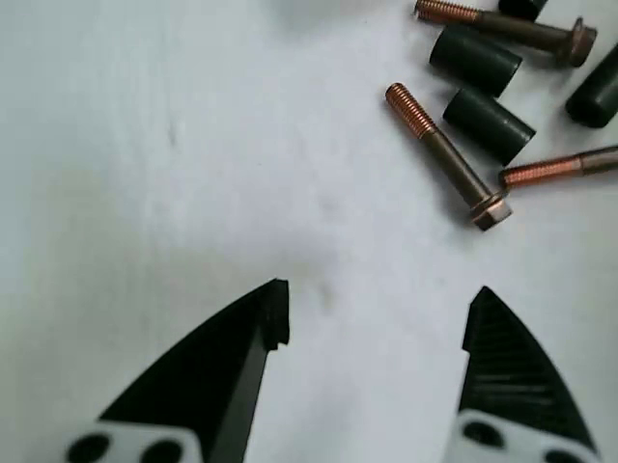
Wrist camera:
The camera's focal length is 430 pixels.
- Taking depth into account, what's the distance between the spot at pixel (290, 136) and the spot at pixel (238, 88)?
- ~3.7 cm
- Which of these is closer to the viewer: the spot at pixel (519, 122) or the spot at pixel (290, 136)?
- the spot at pixel (519, 122)
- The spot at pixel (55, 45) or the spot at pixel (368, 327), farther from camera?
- the spot at pixel (55, 45)
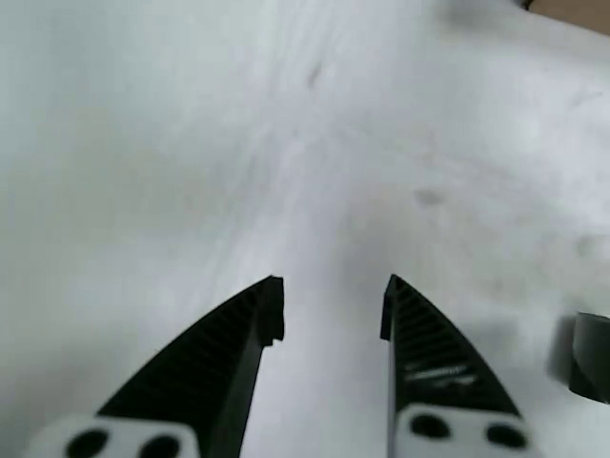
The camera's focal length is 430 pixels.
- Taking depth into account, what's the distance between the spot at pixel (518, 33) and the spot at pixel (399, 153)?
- ~8.2 cm
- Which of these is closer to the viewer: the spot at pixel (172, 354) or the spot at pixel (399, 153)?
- the spot at pixel (172, 354)
